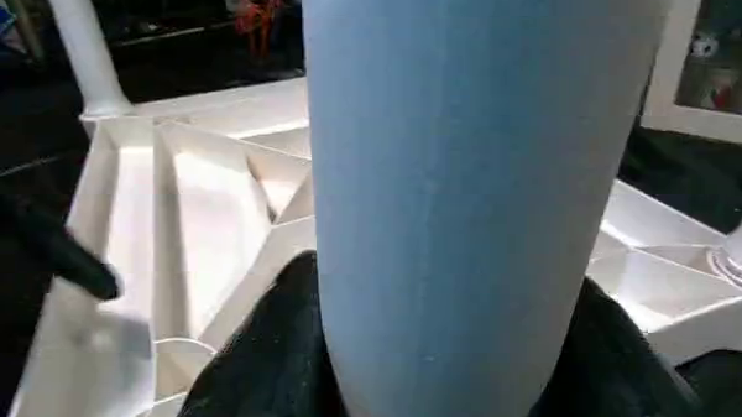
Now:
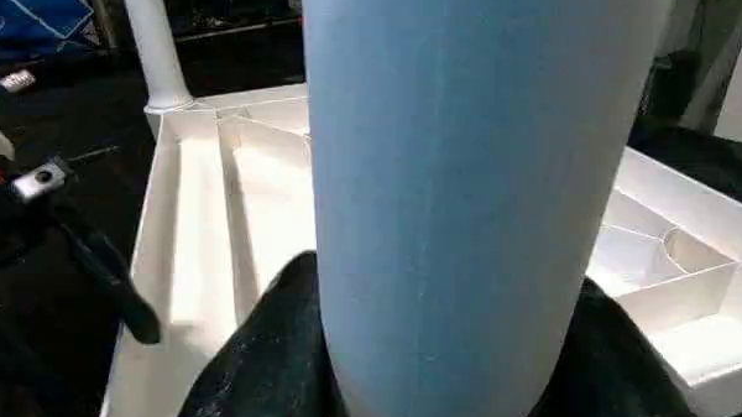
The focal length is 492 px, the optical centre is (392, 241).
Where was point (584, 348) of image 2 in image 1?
on the gripper
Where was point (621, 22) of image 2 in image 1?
on the gripper
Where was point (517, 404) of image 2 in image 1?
on the gripper
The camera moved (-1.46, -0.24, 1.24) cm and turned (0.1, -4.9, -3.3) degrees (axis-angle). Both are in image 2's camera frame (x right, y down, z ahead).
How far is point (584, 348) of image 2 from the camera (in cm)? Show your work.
Match in image 1: it moves with the camera, so can't triangulate
Estimated depth: about 7.7 cm
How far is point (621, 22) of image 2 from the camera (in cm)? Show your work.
Match in image 1: it moves with the camera, so can't triangulate
Estimated depth: about 5.0 cm
